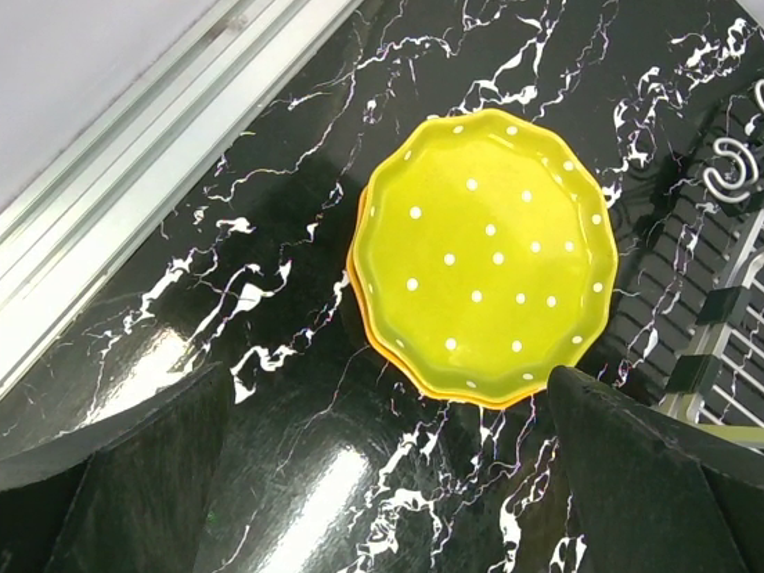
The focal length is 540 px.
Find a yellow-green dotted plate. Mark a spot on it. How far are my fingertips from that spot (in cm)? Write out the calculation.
Where the fingertips would meet: at (395, 379), depth ≈ 14.9 cm
Yellow-green dotted plate: at (485, 255), depth ≈ 37.5 cm
Forward = object depth − fingertip depth = 37.5 − 14.9 = 22.6 cm
Right of the fingertips ≈ 6.0 cm
Down from the fingertips ≈ -5.7 cm
Straight-line distance = √(forward² + right² + down²) = √(22.6² + 6.0² + (-5.7)²) = 24.1 cm
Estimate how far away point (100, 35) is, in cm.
32.3
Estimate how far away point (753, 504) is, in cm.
6.5
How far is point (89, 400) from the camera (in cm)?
31.9
